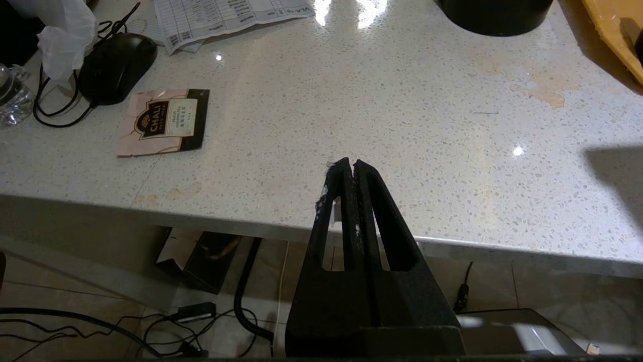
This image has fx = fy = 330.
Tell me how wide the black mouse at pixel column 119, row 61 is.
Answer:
7.2 centimeters
